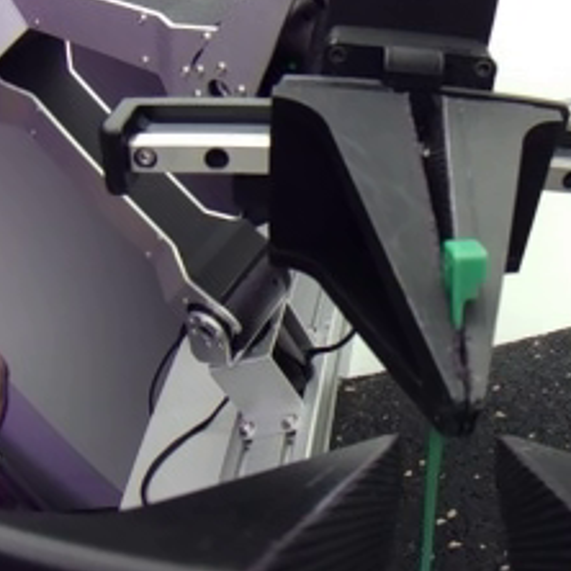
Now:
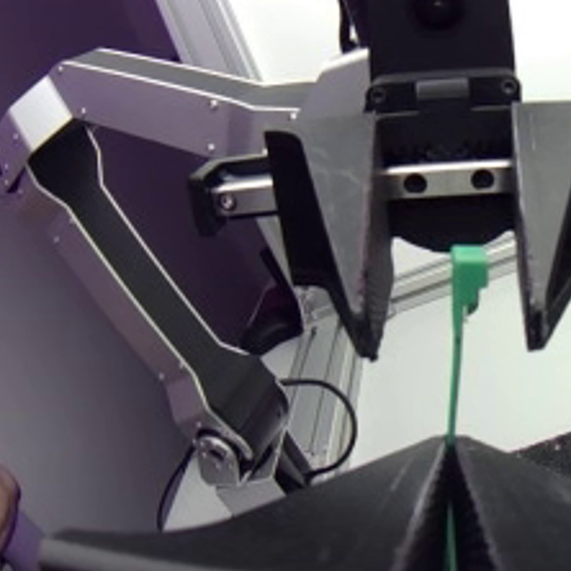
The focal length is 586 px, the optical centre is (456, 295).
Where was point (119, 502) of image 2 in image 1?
[113, 373]
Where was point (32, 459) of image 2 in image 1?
[27, 334]
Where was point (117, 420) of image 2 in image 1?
[113, 291]
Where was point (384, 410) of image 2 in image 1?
hidden
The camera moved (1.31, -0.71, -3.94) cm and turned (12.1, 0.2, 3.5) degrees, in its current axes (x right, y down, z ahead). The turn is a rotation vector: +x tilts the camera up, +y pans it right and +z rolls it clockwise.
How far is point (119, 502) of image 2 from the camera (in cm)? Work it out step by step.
Same point in image 1: (113, 373)
Lens distortion: too large to triangulate
Depth ≈ 142.7 cm
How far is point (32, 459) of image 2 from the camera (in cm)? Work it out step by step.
Same point in image 1: (27, 334)
Lens distortion: too large to triangulate
Depth ≈ 117.5 cm
